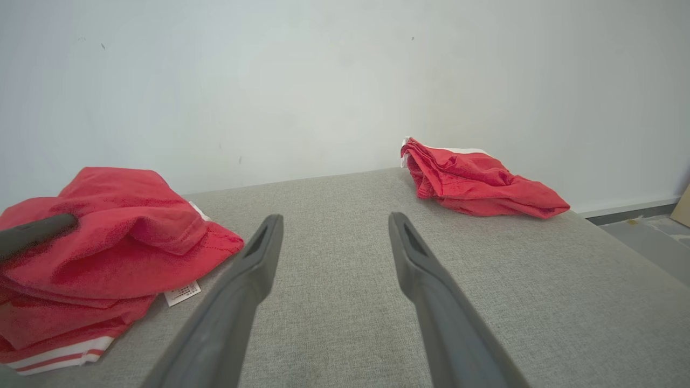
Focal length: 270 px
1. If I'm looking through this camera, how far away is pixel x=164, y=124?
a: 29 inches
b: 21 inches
b
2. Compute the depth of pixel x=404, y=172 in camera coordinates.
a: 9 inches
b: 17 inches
b
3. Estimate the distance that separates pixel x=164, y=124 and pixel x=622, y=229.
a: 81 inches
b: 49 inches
b
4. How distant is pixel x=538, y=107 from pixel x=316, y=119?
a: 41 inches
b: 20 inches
b
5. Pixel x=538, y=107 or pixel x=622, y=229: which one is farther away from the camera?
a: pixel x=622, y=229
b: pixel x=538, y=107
a
